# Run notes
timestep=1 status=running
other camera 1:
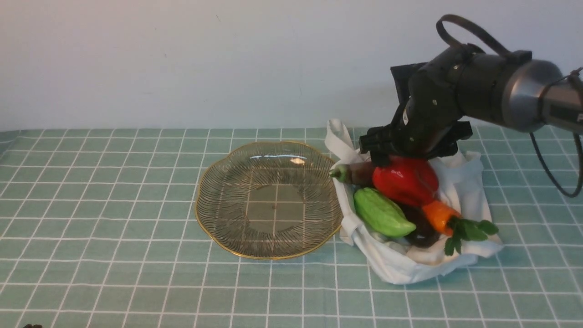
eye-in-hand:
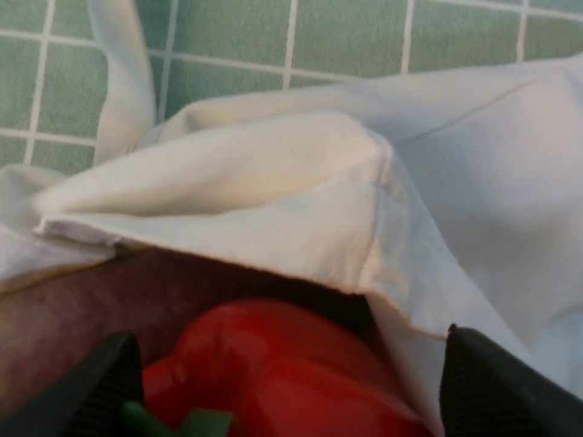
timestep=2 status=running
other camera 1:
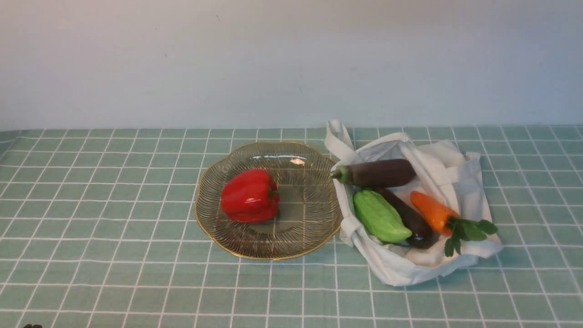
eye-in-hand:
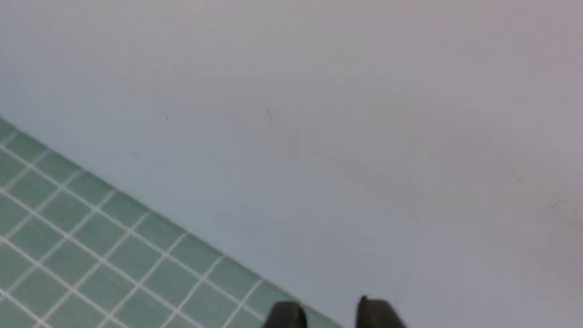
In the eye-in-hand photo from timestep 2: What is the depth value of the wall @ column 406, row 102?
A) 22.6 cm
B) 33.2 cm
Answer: B)
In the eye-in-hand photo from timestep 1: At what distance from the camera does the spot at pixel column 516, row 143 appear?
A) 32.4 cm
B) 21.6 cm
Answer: B)
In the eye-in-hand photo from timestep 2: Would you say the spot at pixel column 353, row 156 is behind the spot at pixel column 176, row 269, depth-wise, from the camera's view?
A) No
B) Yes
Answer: A)
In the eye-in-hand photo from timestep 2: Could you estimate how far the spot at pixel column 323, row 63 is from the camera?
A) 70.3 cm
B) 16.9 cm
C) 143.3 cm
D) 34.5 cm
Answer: D)
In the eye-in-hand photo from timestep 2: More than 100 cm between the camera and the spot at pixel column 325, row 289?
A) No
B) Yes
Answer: A)
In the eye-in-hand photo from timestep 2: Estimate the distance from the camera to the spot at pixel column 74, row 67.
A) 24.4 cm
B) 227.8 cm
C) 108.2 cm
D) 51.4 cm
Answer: D)
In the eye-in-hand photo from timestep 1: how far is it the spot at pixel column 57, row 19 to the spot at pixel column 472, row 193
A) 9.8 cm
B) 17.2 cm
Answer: B)
